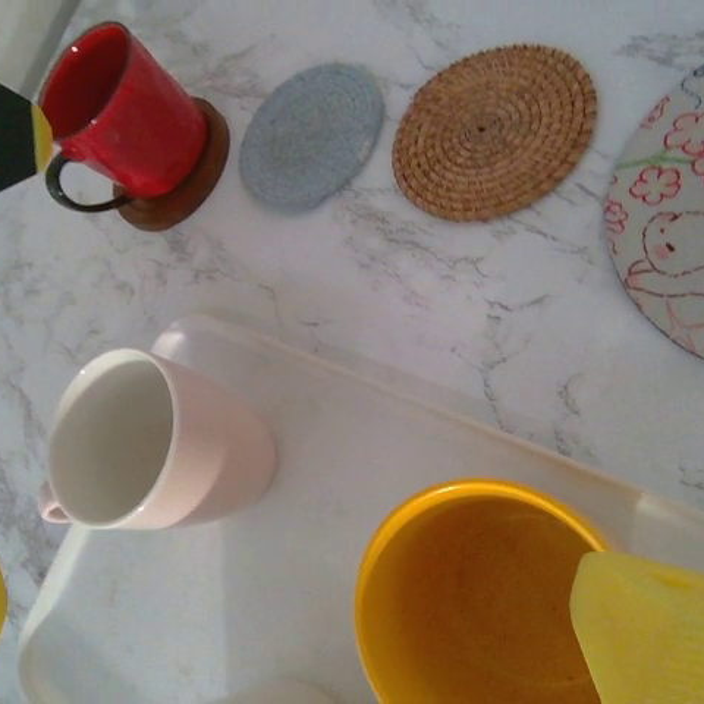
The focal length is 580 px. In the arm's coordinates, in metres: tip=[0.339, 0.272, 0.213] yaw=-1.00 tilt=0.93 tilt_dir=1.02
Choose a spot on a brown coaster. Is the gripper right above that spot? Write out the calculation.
Brown coaster: pixel (184, 192)
Going straight down, the gripper lands at: (509, 583)
Offset right in the picture ≈ -0.190 m
Offset up in the picture ≈ 0.266 m
Picture right, in the arm's axes = (cos(yaw), sin(yaw)) = (cos(-1.00), sin(-1.00)) = (0.540, -0.841)
Picture up, in the arm's axes = (-sin(yaw), cos(yaw)) = (0.841, 0.540)
Move = offset right × picture right + offset up × picture up = -0.190 × (0.540, -0.841) + 0.266 × (0.841, 0.540) = (0.121, 0.303) m
Target = tip + move = (0.339, 0.272) + (0.121, 0.303) = (0.460, 0.575) m
Length of the move = √(0.121² + 0.303²) = 0.326 m
Lined up (within 0.02 m)? 0.326 ≥ 0.02, so no
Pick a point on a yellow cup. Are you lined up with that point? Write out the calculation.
Yellow cup: pixel (475, 602)
Going straight down, the gripper lands at: (509, 583)
Offset right in the picture ≈ -0.014 m
Offset up in the picture ≈ -0.007 m
Picture right, in the arm's axes = (cos(yaw), sin(yaw)) = (cos(-1.00), sin(-1.00)) = (0.540, -0.841)
Picture up, in the arm's axes = (-sin(yaw), cos(yaw)) = (0.841, 0.540)
Move = offset right × picture right + offset up × picture up = -0.014 × (0.540, -0.841) + (-0.007) × (0.841, 0.540) = (-0.013, 0.008) m
Target = tip + move = (0.339, 0.272) + (-0.013, 0.008) = (0.326, 0.280) m
Length of the move = √((-0.013)² + 0.008²) = 0.015 m
Lined up (within 0.02 m)? 0.015 < 0.02, so yes
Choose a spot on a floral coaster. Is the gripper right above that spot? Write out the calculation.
Floral coaster: pixel (695, 206)
Going straight down, the gripper lands at: (509, 583)
Offset right in the picture ≈ 0.100 m
Offset up in the picture ≈ 0.156 m
Picture right, in the arm's axes = (cos(yaw), sin(yaw)) = (cos(-1.00), sin(-1.00)) = (0.540, -0.841)
Picture up, in the arm's axes = (-sin(yaw), cos(yaw)) = (0.841, 0.540)
Move = offset right × picture right + offset up × picture up = 0.100 × (0.540, -0.841) + 0.156 × (0.841, 0.540) = (0.185, 0.000) m
Target = tip + move = (0.339, 0.272) + (0.185, 0.000) = (0.524, 0.272) m
Length of the move = √(0.185² + 0.000²) = 0.185 m
Lined up (within 0.02 m)? 0.185 ≥ 0.02, so no
